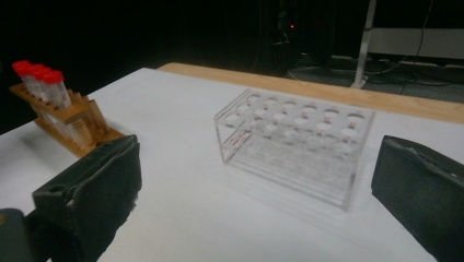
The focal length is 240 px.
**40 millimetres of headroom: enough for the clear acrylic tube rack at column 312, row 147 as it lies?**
no

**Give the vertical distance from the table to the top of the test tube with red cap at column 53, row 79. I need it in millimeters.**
131 millimetres

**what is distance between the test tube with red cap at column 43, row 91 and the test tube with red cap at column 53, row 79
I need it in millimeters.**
67 millimetres

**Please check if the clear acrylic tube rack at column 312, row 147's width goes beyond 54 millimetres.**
yes

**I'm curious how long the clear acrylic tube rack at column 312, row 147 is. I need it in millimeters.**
151 millimetres

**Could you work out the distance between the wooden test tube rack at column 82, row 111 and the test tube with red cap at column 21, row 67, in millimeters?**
134 millimetres

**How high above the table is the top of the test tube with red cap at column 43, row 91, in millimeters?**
132 millimetres

